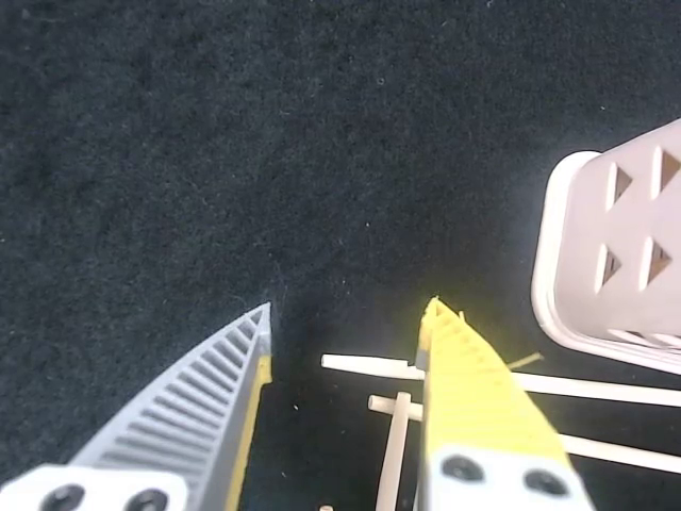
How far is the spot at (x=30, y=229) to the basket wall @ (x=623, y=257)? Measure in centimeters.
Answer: ~17.0 centimeters.
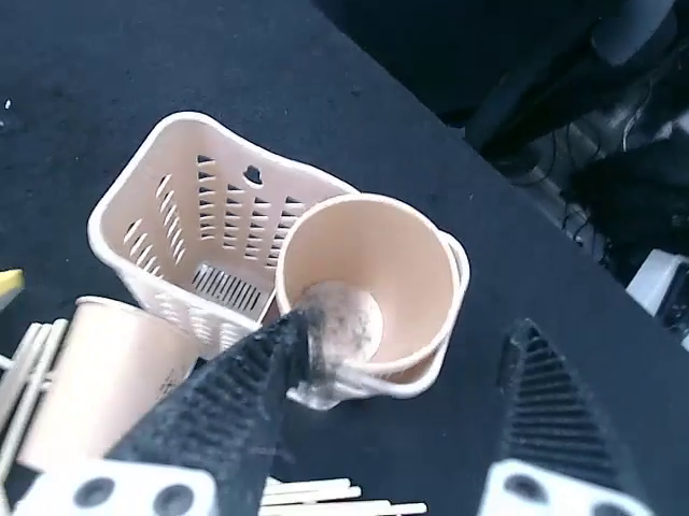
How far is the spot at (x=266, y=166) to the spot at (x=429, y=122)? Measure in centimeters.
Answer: ~23.0 centimeters.
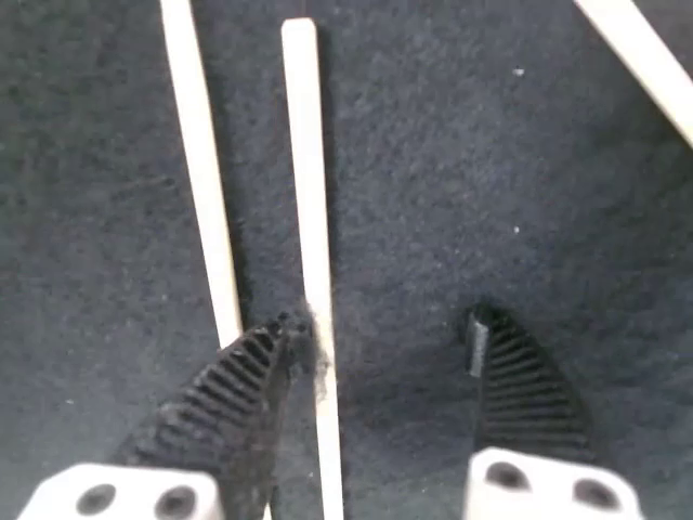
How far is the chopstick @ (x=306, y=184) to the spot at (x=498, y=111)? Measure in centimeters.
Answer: ~4.1 centimeters.
